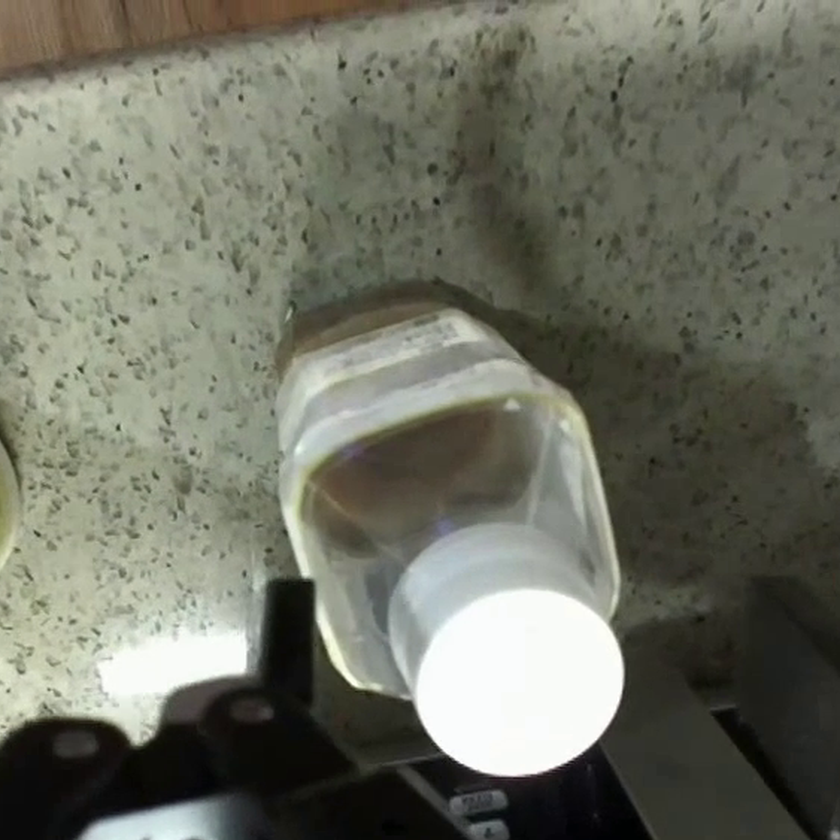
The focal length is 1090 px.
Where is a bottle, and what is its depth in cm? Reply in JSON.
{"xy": [443, 497], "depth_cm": 18.7}
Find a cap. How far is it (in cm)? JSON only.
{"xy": [503, 639], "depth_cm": 16.0}
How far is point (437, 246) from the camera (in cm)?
34.5
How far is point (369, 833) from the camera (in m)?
0.094
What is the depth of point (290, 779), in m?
0.106
